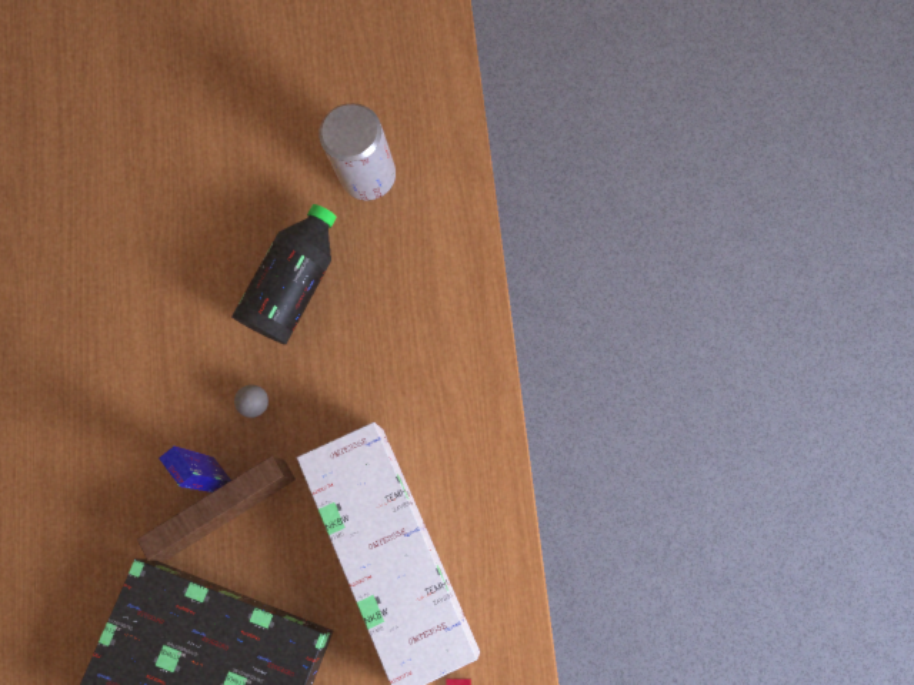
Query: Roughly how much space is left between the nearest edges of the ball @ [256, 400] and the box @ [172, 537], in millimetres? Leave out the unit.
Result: 55
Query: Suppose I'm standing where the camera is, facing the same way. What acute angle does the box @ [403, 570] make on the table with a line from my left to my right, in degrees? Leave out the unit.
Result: 66
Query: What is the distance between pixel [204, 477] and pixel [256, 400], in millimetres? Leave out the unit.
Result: 109
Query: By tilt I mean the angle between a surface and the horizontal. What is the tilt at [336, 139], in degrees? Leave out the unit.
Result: 0
